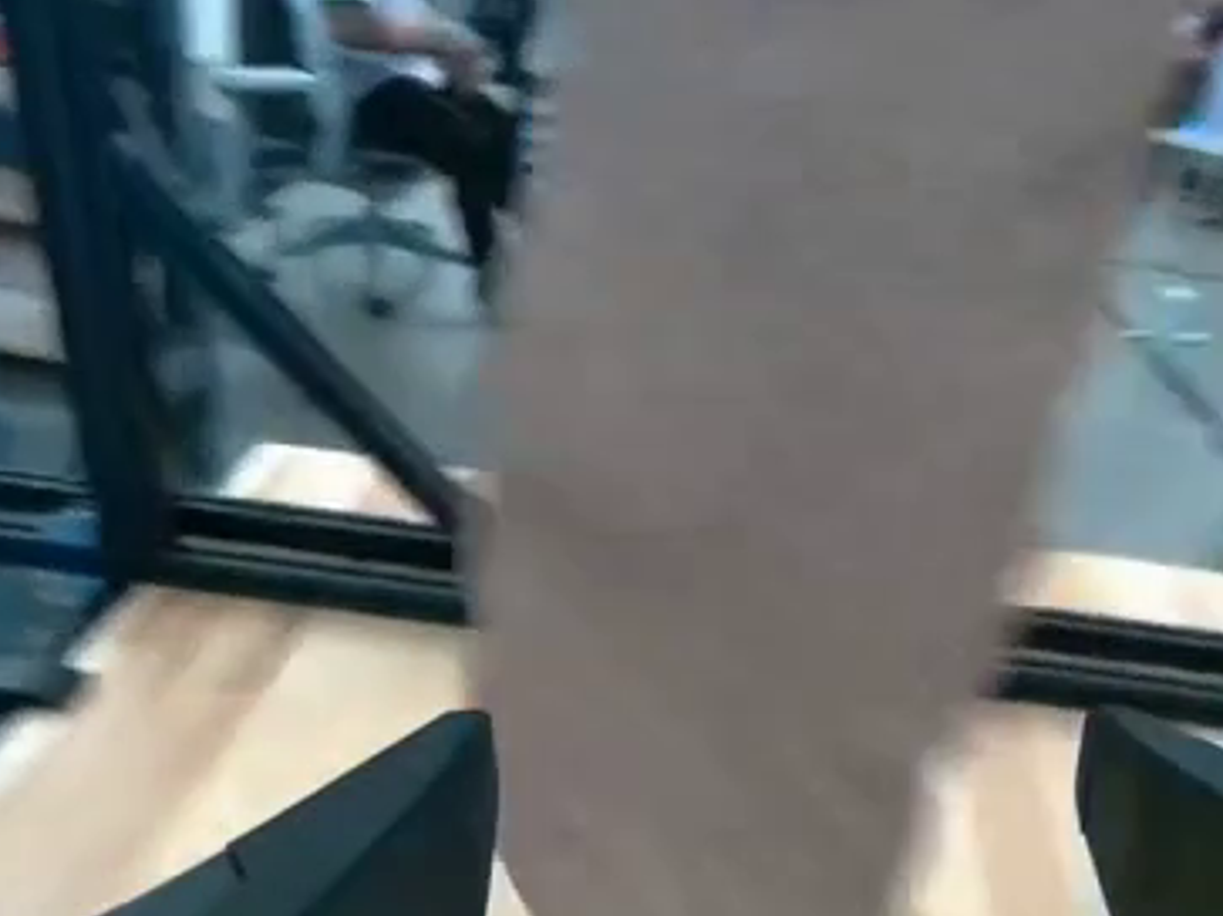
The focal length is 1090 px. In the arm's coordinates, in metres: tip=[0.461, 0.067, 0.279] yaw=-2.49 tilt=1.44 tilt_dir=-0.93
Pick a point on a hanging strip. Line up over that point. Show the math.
Hanging strip: at (763, 493)
Spot straight below the gripper: below the image
Error right in the image ~ -0.006 m
Error up in the image ~ 0.015 m
Image right, in the arm's axes = (cos(yaw), sin(yaw)) = (cos(-2.49), sin(-2.49)) = (-0.795, -0.606)
Image up, in the arm's axes = (-sin(yaw), cos(yaw)) = (0.606, -0.795)
Move = error right * image right + error up * image up = -0.006 * (-0.795, -0.606) + 0.015 * (0.606, -0.795) = (0.014, -0.008) m
New position = tip + move = (0.461, 0.067) + (0.014, -0.008) = (0.475, 0.059) m
Distance to move = sqrt(0.014**2 + (-0.008)**2) = 0.016 m
Lined up already (within 0.02 m)? 0.016 < 0.02, so yes
